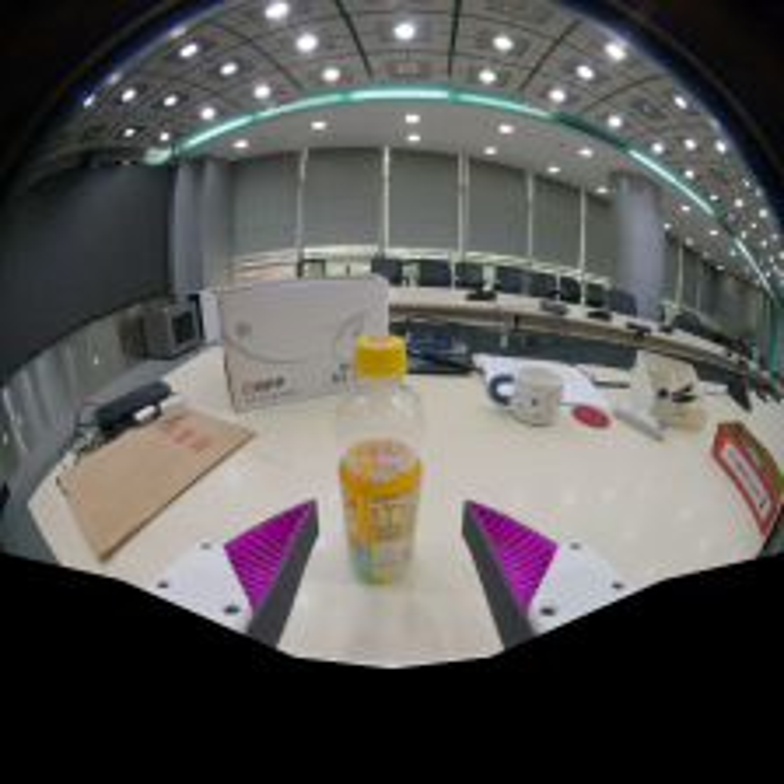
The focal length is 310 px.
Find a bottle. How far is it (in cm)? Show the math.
Pixel: (379, 467)
Endpoints: (341, 458), (418, 458)
Apparent size = 418 − 341 = 77 px
Actual size ≈ 5.0 cm
Depth = focal length × actual size ÷ apparent size = 310 × 5.0 ÷ 77 = 20.1 cm
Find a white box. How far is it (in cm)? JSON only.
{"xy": [295, 344], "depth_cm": 51.4}
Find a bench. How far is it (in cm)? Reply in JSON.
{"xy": [596, 491], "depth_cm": 33.4}
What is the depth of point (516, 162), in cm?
386.1
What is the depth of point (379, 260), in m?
4.403
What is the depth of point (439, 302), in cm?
178.8
